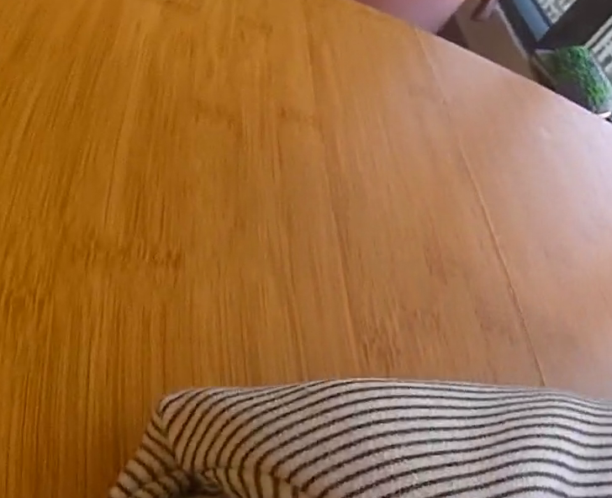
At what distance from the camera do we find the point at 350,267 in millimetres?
235

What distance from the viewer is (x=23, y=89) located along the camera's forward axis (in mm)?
221

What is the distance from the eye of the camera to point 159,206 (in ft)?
0.699

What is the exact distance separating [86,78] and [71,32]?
35 millimetres

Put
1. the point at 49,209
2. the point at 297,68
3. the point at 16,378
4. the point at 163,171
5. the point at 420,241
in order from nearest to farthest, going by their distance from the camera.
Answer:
the point at 16,378, the point at 49,209, the point at 163,171, the point at 420,241, the point at 297,68

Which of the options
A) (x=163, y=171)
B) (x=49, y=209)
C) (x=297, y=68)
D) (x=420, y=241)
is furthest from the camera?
(x=297, y=68)

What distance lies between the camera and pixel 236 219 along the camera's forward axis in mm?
225

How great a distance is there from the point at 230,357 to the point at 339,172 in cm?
11.0

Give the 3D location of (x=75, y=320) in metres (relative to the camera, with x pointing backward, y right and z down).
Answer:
(-0.172, -0.067, 0.018)

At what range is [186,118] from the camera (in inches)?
9.79

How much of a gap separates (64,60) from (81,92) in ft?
0.073

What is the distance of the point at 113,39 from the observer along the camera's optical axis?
261 millimetres

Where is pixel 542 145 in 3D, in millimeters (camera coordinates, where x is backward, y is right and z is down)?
(-384, 150, -71)

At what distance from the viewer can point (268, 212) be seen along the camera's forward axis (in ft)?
0.769

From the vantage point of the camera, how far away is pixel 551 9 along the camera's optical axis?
1.593 metres

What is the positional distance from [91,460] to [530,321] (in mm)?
194

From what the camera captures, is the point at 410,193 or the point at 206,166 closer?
the point at 206,166

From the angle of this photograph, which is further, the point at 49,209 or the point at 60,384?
the point at 49,209

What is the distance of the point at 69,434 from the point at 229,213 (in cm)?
10.1

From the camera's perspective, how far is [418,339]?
22.6cm

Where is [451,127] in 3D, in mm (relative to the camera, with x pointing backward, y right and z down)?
(-339, 78, -69)

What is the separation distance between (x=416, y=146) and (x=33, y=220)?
0.190 meters

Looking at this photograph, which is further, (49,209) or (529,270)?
(529,270)
